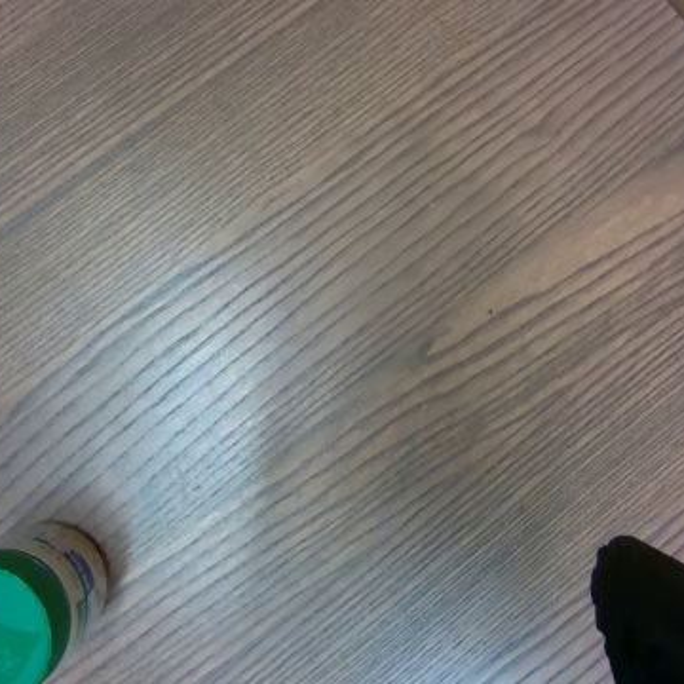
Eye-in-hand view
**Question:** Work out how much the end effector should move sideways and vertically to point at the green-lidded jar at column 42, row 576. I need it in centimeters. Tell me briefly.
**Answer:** Slide 11.6 centimetres left and 13.9 centimetres down.

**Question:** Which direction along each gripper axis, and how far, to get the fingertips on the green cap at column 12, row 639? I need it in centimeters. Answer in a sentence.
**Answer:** The gripper should go 12.4 centimetres left, 15.5 centimetres down and 11.3 centimetres forward.

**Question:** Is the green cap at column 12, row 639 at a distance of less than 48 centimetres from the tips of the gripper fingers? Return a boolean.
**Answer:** true

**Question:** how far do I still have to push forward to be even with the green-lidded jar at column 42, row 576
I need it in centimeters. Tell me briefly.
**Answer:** 13.3 centimetres.

